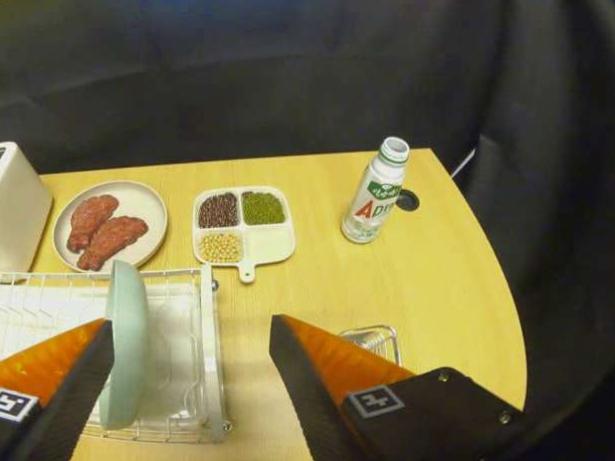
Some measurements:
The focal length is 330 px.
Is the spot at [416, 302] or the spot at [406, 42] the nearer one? spot at [416, 302]
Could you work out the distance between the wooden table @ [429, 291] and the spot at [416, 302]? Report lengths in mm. 33
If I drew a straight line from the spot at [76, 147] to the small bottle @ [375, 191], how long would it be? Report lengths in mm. 602
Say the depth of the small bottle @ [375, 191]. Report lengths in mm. 429
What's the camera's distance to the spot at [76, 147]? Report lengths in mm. 551
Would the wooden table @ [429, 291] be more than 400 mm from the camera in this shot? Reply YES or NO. YES.
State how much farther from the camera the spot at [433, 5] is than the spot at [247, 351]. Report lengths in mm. 115
